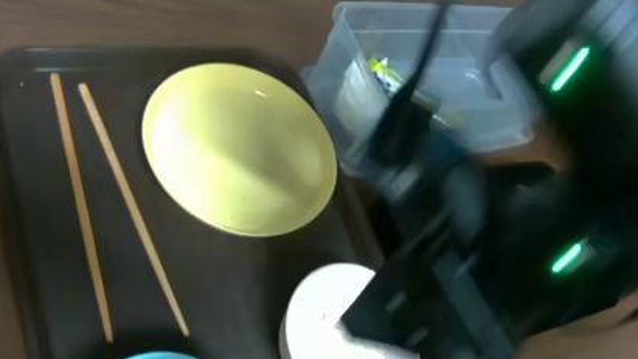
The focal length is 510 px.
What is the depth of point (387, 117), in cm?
25.1
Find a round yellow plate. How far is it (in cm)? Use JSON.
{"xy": [238, 145], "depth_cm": 47.9}
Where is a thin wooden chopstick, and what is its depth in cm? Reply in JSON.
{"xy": [55, 76], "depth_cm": 43.4}
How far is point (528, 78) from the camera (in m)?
0.161
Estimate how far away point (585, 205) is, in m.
0.198
